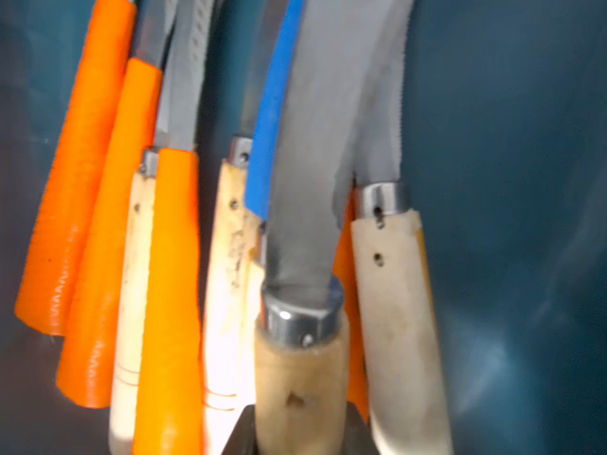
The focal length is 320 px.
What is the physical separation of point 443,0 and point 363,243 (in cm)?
6.9

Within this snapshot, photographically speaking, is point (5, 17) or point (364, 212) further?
point (5, 17)

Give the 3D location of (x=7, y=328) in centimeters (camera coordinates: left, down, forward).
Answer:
(14.2, 4.5, 14.3)

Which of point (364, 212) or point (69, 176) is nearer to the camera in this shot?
point (364, 212)

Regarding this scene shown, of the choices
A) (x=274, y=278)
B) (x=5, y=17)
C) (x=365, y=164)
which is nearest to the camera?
(x=274, y=278)

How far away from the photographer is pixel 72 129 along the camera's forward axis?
0.126 meters

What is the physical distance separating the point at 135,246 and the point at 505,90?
0.129 m

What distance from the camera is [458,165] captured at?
0.339 feet

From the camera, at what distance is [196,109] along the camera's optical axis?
104 millimetres

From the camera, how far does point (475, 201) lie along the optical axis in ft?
0.339

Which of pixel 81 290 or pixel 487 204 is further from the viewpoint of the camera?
pixel 81 290

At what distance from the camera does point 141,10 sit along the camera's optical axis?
11.9 cm

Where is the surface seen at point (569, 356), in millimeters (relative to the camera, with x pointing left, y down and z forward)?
(-79, 36, 98)

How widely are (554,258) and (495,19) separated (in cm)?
6.6

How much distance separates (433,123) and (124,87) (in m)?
0.111

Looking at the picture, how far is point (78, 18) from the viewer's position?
0.135m

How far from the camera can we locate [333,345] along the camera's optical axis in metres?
0.072

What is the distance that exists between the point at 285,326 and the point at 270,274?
0.44 inches

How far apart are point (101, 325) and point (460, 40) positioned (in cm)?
16.2

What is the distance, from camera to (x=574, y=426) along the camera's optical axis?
9.6 cm

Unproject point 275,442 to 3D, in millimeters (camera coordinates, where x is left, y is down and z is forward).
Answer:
(7, 49, 75)

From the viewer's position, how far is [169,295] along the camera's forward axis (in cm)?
10.6

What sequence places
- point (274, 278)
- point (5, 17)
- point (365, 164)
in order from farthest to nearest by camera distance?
point (5, 17)
point (365, 164)
point (274, 278)
